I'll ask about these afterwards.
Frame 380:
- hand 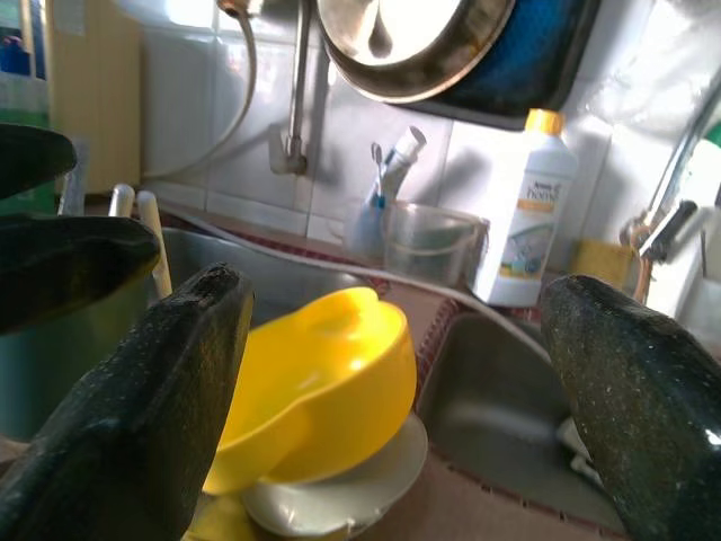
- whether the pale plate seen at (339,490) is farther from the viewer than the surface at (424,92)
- No
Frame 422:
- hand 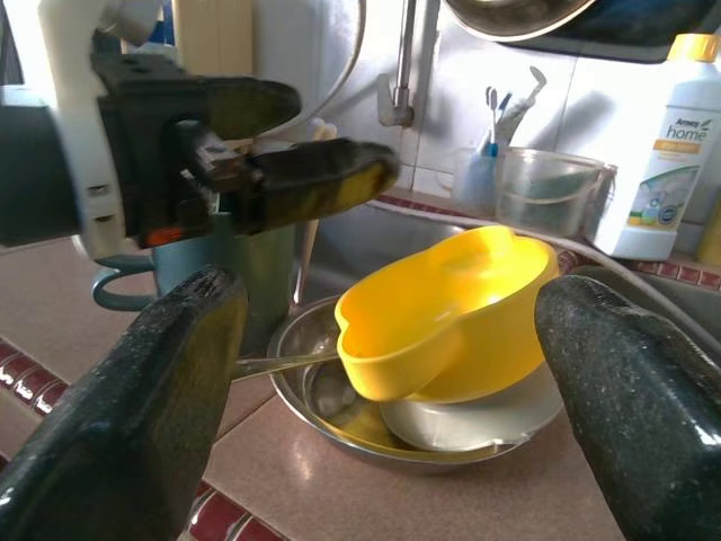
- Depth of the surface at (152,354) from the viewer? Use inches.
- 2.4 inches
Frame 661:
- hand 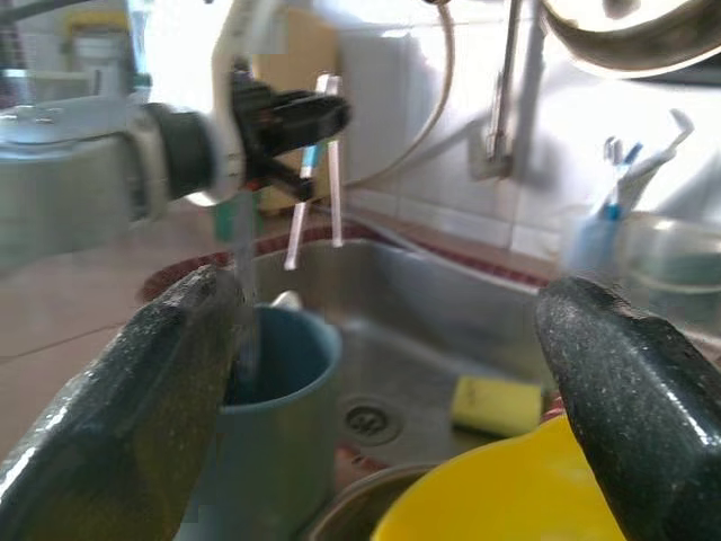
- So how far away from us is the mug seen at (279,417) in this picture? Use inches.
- 6.5 inches
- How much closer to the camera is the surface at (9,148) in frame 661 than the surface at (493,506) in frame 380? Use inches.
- 3.1 inches
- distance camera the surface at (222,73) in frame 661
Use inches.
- 8.1 inches
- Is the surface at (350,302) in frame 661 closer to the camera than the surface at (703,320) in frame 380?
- No
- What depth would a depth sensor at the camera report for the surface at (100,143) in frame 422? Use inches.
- 5.1 inches
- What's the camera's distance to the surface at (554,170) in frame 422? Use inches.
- 19.2 inches
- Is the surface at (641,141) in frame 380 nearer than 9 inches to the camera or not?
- No
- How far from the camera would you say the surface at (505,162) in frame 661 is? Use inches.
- 22.0 inches
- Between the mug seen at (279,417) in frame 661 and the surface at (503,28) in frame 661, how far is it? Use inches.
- 20.0 inches
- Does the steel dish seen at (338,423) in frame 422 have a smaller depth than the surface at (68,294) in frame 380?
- No
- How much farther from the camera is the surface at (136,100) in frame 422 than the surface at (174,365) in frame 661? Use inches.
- 2.7 inches
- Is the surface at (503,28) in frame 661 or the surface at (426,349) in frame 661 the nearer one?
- The surface at (503,28) in frame 661
